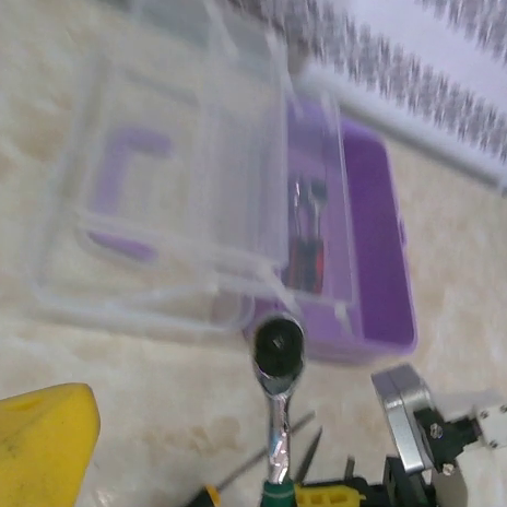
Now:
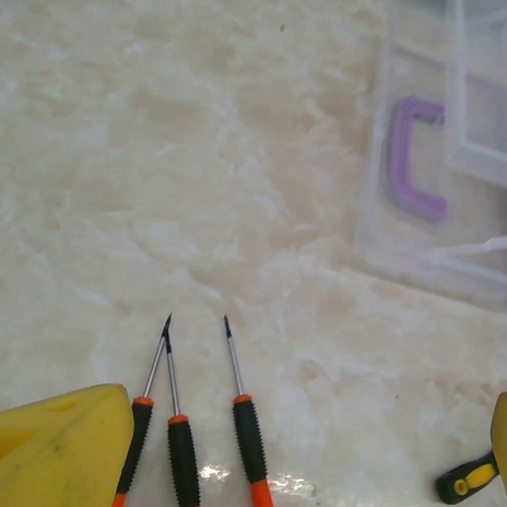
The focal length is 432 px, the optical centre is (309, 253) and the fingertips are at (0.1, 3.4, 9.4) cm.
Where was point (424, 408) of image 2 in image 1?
[128, 467]
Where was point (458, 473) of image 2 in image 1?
out of view
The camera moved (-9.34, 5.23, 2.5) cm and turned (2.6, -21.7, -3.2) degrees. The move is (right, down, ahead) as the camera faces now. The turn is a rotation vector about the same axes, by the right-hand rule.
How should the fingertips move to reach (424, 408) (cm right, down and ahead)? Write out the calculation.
Same point in image 1: (128, 467)
Lens distortion: small
Without the rotation = (128, 467) rotated by (-2.6, 21.7, 3.2) degrees = (288, 467)
Disparity in x = 288 - 424 = -136 px
Pixels from centre = 288 - 309 = -21 px
Depth = (focal length × move right - pixels from centre × move ahead) / disparity = (432 × (-9.34) - (-21) × 2.5) / (-136) = (-4034.88 - (-52.5)) / (-136) = -3982.38 / (-136) = 29.3 cm
Right of the camera = (x - centre x) × depth / focal length = (424 - 309) × 29.3 / 432 = 7.8 cm
Down from the camera = (y - centre y) × depth / focal length = (408 - 253) × 29.3 / 432 = 10.5 cm
Offset = (right, down, depth) - fingertips = (7.8, 10.5, 29.3) - (0.1, 3.4, 9.4) = (7.7, 7.1, 19.9) cm
Is that point where the fingertips would close? no
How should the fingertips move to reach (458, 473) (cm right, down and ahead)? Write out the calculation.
Same point in image 1: out of view, so can't triangulate
Depth by eye ≈ 25.8 cm
Right of the camera ≈ 9.0 cm
Down from the camera ≈ 13.3 cm
Offset = (right, down, depth) - fingertips = (9.0, 13.3, 25.8) - (0.1, 3.4, 9.4) = (8.9, 9.9, 16.4) cm
Is that point where the fingertips would close? no
